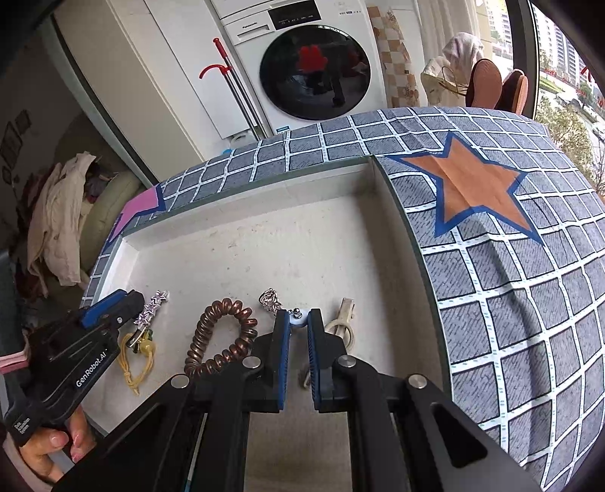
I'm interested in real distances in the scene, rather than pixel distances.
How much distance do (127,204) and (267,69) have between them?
0.840 meters

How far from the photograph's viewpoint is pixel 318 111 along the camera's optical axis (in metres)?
0.939

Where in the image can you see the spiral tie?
[223, 337]

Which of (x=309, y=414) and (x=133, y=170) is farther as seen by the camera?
(x=133, y=170)

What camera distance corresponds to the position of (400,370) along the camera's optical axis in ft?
0.337

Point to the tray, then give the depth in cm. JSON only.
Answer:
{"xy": [247, 194], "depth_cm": 18.5}

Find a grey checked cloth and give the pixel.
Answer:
[511, 303]

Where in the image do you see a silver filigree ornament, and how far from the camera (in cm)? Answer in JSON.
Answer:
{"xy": [270, 299], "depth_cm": 14.7}

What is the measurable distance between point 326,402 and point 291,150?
0.847 feet

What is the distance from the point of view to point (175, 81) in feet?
2.183

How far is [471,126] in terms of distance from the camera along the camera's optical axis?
0.195 meters

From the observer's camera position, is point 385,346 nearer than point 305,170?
Yes

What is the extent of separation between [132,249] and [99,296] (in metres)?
0.077

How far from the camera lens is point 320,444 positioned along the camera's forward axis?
0.093 meters

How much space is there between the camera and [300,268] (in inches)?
6.23

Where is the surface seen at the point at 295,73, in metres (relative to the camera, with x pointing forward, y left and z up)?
(0.777, 0.005, 0.805)

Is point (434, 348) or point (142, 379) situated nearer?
point (434, 348)

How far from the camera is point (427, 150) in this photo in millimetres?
189

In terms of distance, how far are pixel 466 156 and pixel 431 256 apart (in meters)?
0.135

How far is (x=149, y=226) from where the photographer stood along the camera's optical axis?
21.4 centimetres

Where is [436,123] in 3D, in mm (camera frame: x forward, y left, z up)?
(210, -171, 164)

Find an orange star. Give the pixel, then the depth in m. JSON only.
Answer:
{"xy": [473, 189], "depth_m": 0.148}
